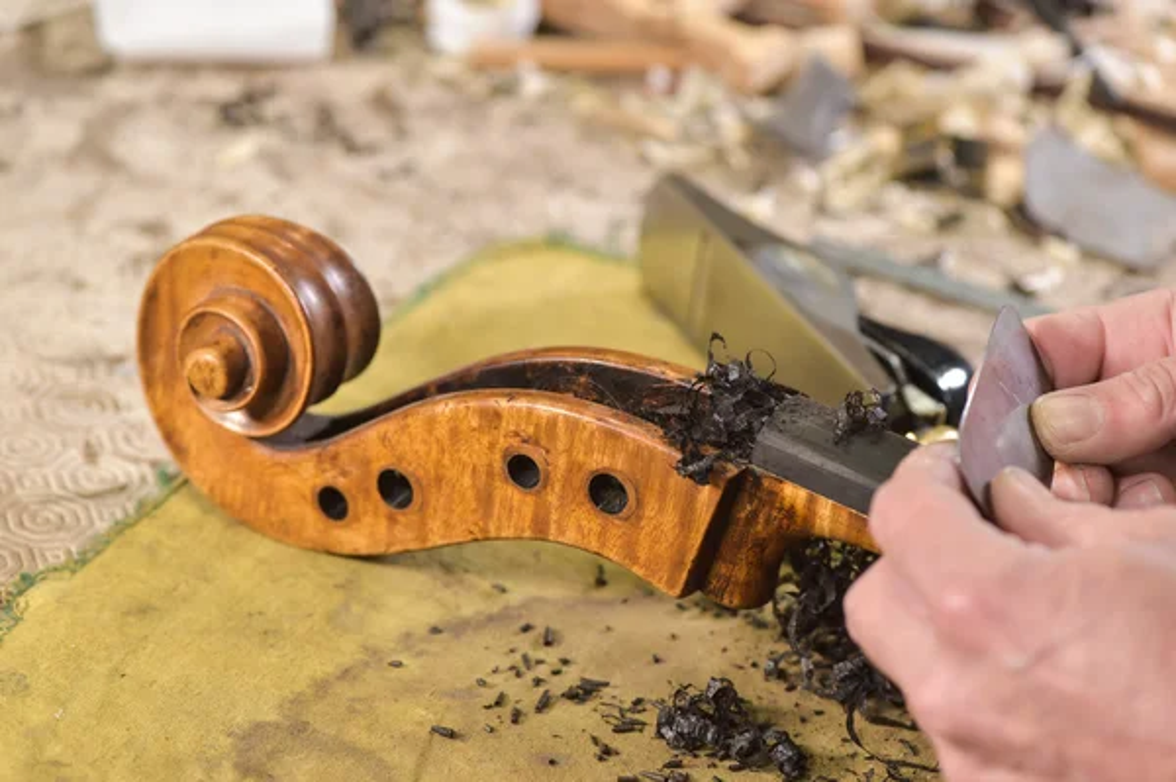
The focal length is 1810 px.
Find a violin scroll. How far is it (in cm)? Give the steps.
Position in the image: (257, 322)
Endpoints: (140, 318), (379, 324)
Apparent size = √((379 - 140)² + (324 - 318)²) = 239 px
Real size ≈ 4.5 cm
Distance = focal length × real size / apparent size = 1810 × 4.5 / 239 = 34.1 cm
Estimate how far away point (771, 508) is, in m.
0.30
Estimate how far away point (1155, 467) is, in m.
0.32
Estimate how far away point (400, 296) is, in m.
0.48
